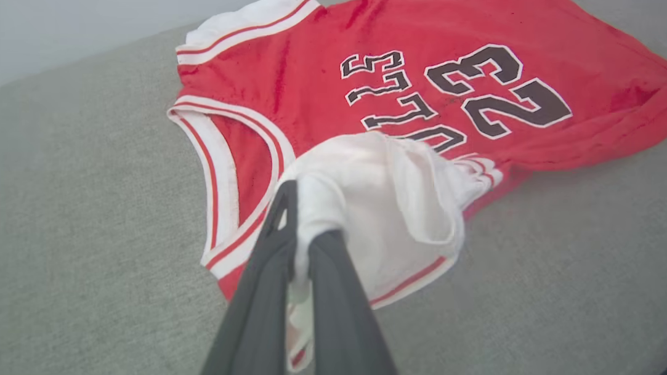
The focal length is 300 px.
Comparing how far the surface at (263, 102) and the surface at (187, 180) are from the camera, the nearer is the surface at (187, 180).
Comparing how far the surface at (570, 231) and the surface at (323, 237) are from the camera, the nearer is the surface at (323, 237).
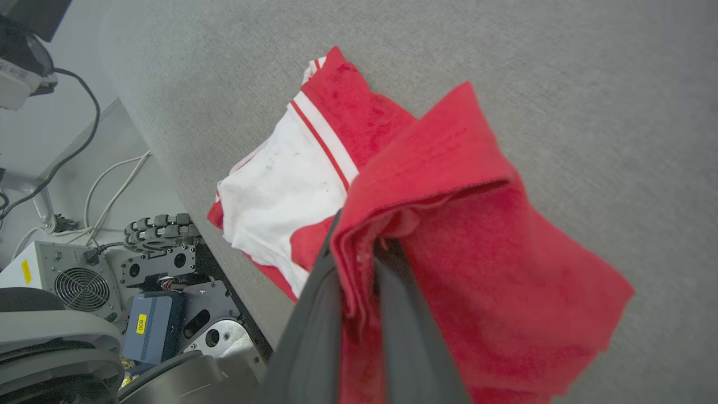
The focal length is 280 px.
Comparing how far the surface at (249, 49) and the surface at (574, 16) are from the camera, the nearer is the surface at (574, 16).
Comparing how far the surface at (569, 87) and the surface at (351, 52) are from the camera, the nearer is the surface at (569, 87).
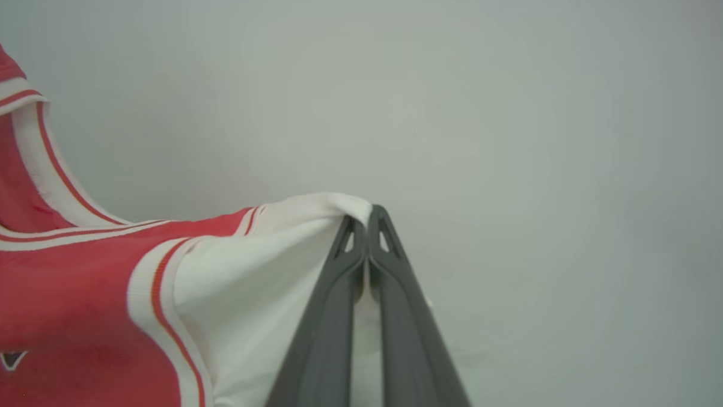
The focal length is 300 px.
Comparing how far the surface at (503, 304) and the surface at (280, 110) are from the camera, the nearer is the surface at (280, 110).
